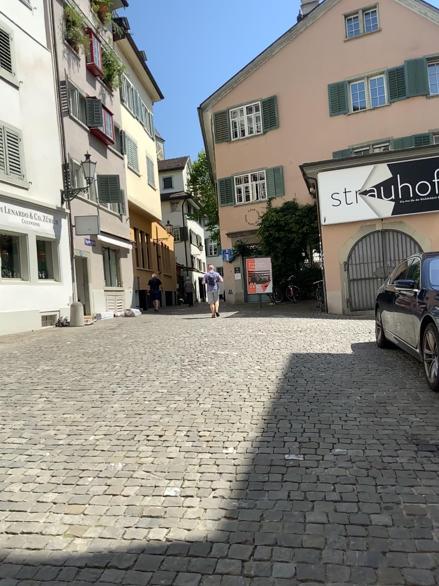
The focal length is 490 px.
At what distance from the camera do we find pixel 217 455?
332 centimetres

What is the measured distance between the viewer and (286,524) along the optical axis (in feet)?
7.93

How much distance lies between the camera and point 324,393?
477cm

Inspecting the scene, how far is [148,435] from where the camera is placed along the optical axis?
3.81 m

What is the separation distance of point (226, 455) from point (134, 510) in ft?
2.83

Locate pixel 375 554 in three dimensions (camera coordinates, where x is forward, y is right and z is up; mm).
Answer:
(2154, 682, -1158)

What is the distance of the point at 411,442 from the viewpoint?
341cm

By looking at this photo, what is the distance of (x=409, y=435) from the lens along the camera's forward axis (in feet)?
11.6

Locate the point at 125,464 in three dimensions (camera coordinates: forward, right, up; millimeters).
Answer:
(3234, -627, -1148)

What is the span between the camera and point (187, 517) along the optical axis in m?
2.52

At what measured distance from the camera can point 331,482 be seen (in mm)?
2828

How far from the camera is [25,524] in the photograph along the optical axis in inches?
100

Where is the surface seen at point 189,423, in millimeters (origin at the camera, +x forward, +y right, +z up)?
(4074, -256, -1102)

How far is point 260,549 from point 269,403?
2.37m
